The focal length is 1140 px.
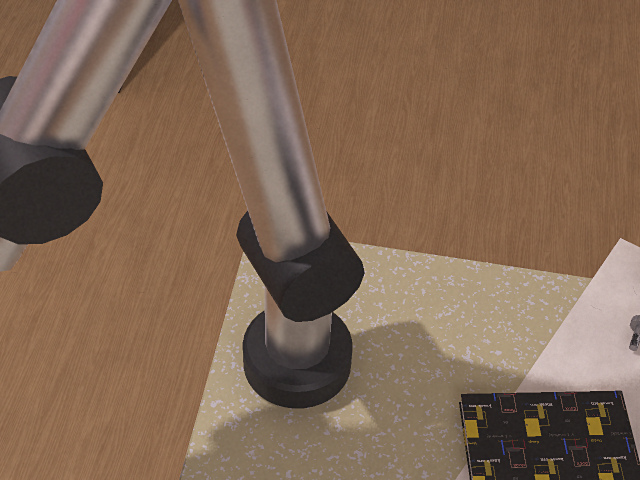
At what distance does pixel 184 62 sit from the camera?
2273mm

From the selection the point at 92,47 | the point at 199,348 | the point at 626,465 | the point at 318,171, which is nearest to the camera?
the point at 92,47

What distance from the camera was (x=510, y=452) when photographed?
965 mm

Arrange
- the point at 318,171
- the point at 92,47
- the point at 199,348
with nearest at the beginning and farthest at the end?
the point at 92,47 < the point at 199,348 < the point at 318,171

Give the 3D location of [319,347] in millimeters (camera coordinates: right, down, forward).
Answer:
(0, 92, 976)

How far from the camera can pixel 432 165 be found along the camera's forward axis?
2.11m

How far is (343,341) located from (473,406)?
127mm

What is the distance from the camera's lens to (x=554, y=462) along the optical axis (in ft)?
3.15

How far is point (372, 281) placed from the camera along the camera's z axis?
1099mm

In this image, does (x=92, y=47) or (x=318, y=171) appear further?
(x=318, y=171)

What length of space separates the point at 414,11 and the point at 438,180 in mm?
487

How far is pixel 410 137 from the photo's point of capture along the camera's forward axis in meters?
2.15

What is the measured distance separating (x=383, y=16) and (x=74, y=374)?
1.04 meters

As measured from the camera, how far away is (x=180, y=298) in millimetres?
1893

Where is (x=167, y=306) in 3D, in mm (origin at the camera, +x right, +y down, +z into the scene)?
(-252, 110, 1882)

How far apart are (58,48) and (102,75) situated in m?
0.03

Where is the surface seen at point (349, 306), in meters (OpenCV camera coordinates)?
(0.028, 0.063, 1.079)

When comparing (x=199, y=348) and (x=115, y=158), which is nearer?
(x=199, y=348)

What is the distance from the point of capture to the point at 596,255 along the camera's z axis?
6.491 ft

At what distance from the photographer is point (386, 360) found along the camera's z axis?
1.04m

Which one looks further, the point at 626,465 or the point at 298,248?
the point at 626,465

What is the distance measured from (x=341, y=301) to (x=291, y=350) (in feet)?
0.26

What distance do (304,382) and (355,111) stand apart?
50.09 inches
